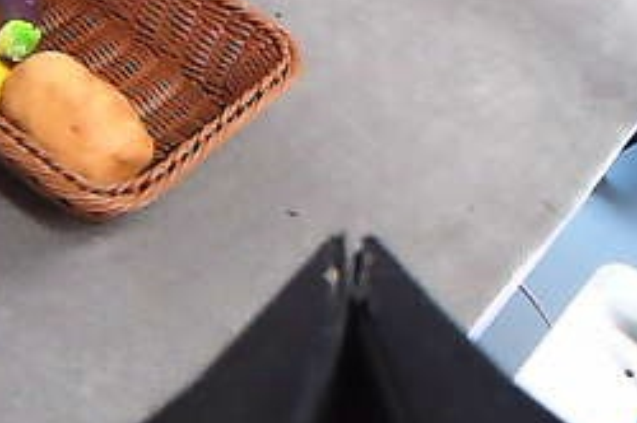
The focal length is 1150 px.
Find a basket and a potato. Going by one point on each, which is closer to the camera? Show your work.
Basket: pixel (197, 59), depth ~ 75.4 cm
Potato: pixel (80, 118), depth ~ 64.2 cm
Depths: 64.2 < 75.4
Closer to the camera: potato
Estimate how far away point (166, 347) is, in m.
0.617
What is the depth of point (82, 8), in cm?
77.5
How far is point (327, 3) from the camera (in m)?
0.862
